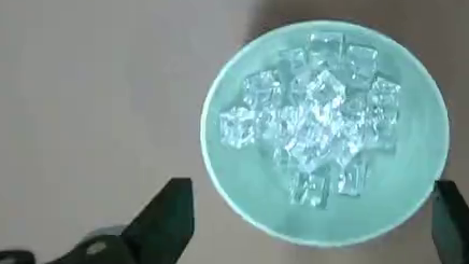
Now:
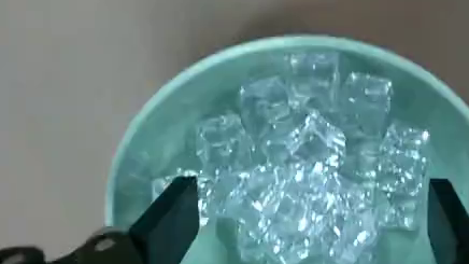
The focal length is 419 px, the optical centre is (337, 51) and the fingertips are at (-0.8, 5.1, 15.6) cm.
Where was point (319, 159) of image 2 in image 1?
[327, 100]
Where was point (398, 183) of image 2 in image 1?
[380, 120]
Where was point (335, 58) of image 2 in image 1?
[340, 35]
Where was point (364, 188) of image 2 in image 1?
[359, 123]
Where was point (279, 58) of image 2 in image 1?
[303, 35]
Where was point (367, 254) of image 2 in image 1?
[362, 165]
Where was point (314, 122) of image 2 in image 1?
[327, 79]
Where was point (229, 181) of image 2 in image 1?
[271, 119]
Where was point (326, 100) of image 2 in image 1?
[334, 65]
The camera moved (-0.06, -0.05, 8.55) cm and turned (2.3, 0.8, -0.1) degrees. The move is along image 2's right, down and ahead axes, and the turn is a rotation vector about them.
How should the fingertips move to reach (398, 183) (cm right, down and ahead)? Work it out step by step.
Same point in image 1: (380, 120)
Lens distortion: small
With the camera's turn undone = (380, 120) rotated by (-2.3, -0.8, 0.1) degrees = (374, 137)
Shift in y = 137 - 183 = -46 px
Pixels from centre = 137 - 51 = 86 px
Depth = (focal length * move down - pixels from centre * move ahead) / shift = (419 * (-0.05) - 86 * 8.55) / (-46) = (-20.95 - 735.3) / (-46) = -756.25 / (-46) = 16.4 cm
Right of the camera = (x - centre x) * depth / focal length = (398 - 337) * 16.4 / 419 = 2.4 cm
Down from the camera = (y - centre y) * depth / focal length = (183 - 51) * 16.4 / 419 = 5.2 cm
Offset = (right, down, depth) - fingertips = (2.4, 5.2, 16.4) - (-0.8, 5.1, 15.6) = (3.2, 0.1, 0.8) cm
If I closed now, would that point be between the fingertips? maybe
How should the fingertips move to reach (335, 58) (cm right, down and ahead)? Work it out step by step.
Same point in image 1: (340, 35)
Lens distortion: small
With the camera's turn undone = (340, 35) rotated by (-2.3, -0.8, 0.1) degrees = (334, 52)
Shift in y = 52 - 58 = -6 px, too small to triangulate
Estimated depth: about 15.7 cm
Right of the camera = (x - centre x) * depth / focal length = (335 - 337) * 15.7 / 419 = -0.1 cm
Down from the camera = (y - centre y) * depth / focal length = (58 - 51) * 15.7 / 419 = 0.3 cm
Offset = (right, down, depth) - fingertips = (-0.1, 0.3, 15.7) - (-0.8, 5.1, 15.6) = (0.7, -4.8, 0.1) cm
If I closed now, would that point be between the fingertips? no
